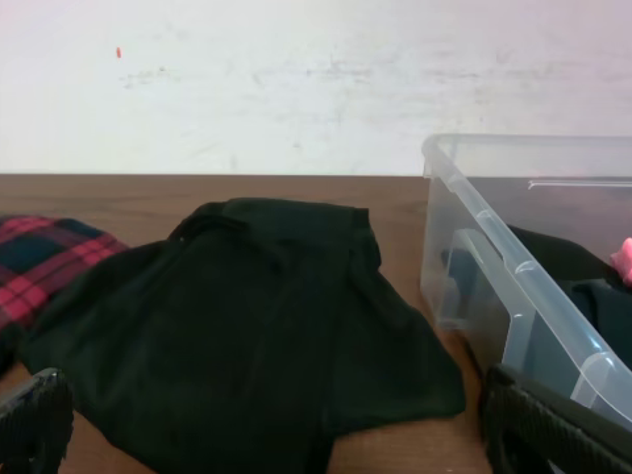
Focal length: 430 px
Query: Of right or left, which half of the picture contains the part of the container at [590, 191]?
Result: right
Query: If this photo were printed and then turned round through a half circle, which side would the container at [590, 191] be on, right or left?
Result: left
